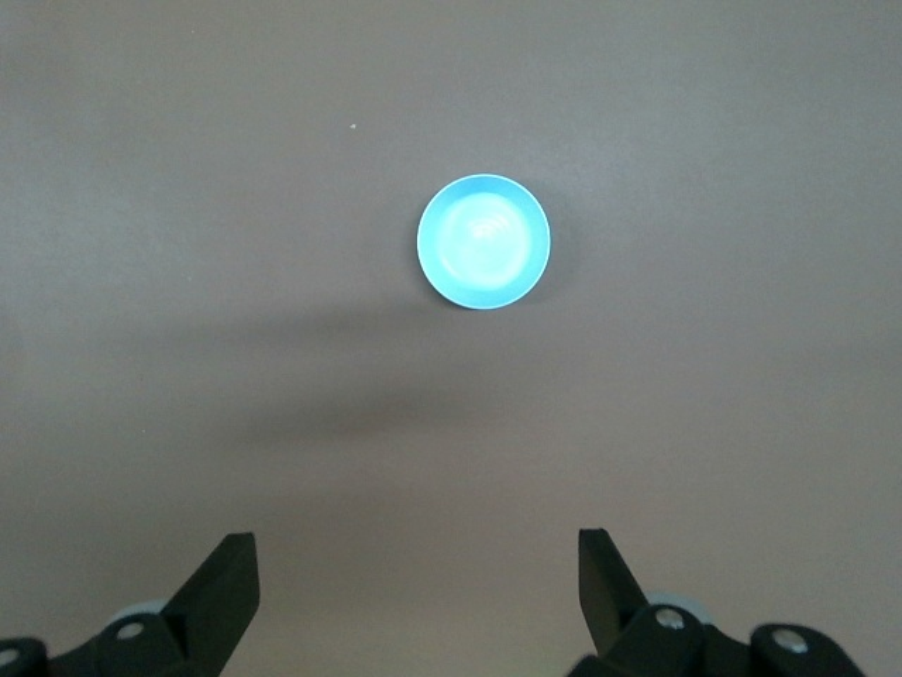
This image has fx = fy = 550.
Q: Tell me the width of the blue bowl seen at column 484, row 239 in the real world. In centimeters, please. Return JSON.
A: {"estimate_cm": 12.3}
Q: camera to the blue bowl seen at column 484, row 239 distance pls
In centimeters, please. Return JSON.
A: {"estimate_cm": 52.7}
